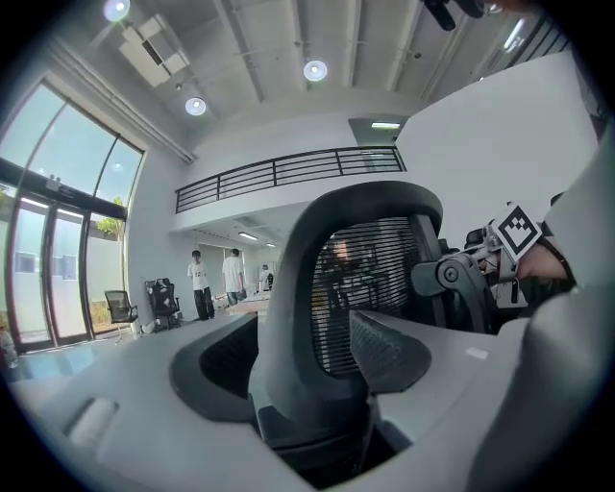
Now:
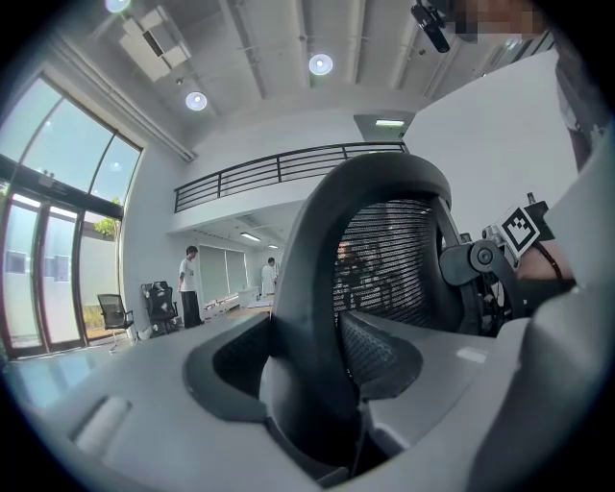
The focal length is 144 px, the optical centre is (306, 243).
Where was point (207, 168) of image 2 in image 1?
[206, 170]
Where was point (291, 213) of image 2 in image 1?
[287, 215]
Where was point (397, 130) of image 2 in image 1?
[391, 133]
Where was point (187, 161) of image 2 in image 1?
[188, 163]
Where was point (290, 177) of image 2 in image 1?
[285, 181]
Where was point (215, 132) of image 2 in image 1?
[214, 134]
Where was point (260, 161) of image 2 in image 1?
[257, 165]
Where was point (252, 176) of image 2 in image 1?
[249, 179]
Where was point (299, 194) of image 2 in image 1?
[293, 198]
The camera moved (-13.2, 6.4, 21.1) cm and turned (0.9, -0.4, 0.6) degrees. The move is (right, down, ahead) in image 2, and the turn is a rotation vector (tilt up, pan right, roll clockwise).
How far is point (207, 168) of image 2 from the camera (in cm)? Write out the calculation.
Match in image 1: (206, 170)
Lens distortion: too large to triangulate
Estimated depth ≈ 339.9 cm
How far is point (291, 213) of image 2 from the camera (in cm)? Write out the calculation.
Match in image 1: (287, 215)
Lens distortion: small
With the camera's turn undone = (287, 215) rotated by (-0.9, 0.4, -0.6) degrees = (288, 218)
Parallax in y = 218 - 213 = 5 px, too small to triangulate
Estimated depth ≈ 401.3 cm
